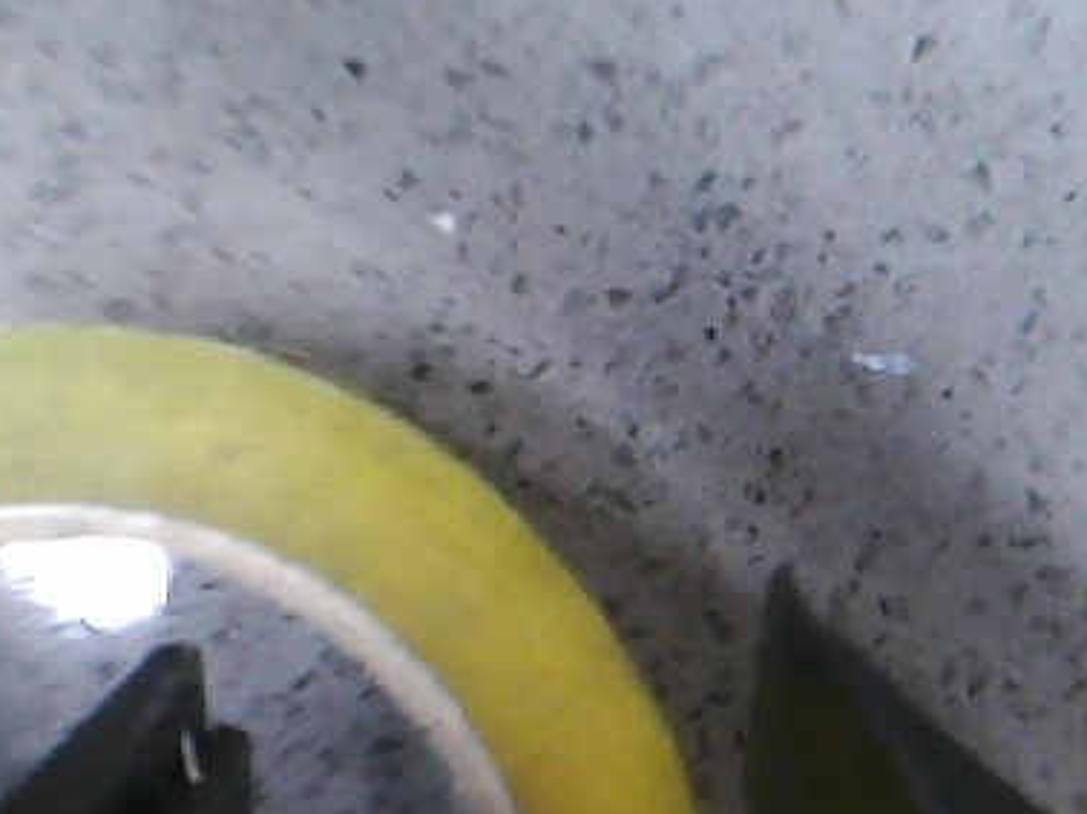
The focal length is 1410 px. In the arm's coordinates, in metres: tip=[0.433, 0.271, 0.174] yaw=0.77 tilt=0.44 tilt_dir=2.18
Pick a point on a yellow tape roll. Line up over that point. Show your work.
Yellow tape roll: at (214, 435)
Spot straight below the gripper: (498, 738)
Error right in the image ≈ -0.022 m
Error up in the image ≈ 0.026 m
Image right, in the arm's axes = (cos(yaw), sin(yaw)) = (cos(0.77), sin(0.77)) = (0.718, 0.696)
Image up, in the arm's axes = (-sin(yaw), cos(yaw)) = (-0.696, 0.718)
Move = error right · image right + error up · image up = -0.022 · (0.718, 0.696) + 0.026 · (-0.696, 0.718) = (-0.034, 0.003) m
Goal = tip + move = (0.433, 0.271) + (-0.034, 0.003) = (0.399, 0.274) m
Length of the move = √((-0.034)² + 0.003²) = 0.034 m
Lined up before moving (within 0.02 m)? 0.034 ≥ 0.02, so no
